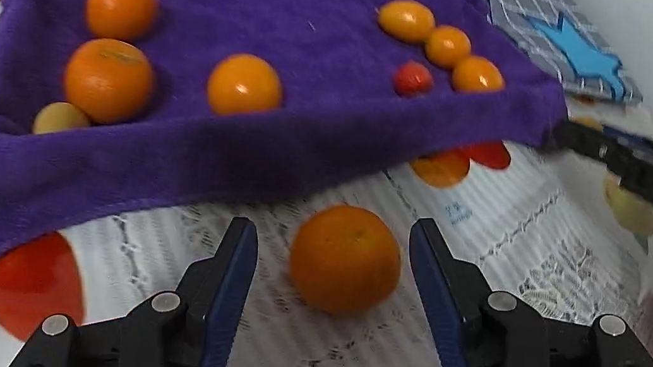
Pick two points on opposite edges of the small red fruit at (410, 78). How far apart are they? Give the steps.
Real size ≈ 2.3 cm
Endpoints: (393, 84), (430, 73)
Apparent size = √((430 − 393)² + (84 − 73)²) = 39 px
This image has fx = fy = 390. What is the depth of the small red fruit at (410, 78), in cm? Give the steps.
Depth = focal length × real size ÷ apparent size = 390 × 2.3 ÷ 39 = 23.0 cm
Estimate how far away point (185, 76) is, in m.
0.191
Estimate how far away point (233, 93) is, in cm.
16.0
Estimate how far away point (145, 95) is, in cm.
15.6
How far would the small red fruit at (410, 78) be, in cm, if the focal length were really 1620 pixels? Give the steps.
Depth = focal length × real size ÷ apparent size = 1620 × 2.3 ÷ 39 = 95.5 cm
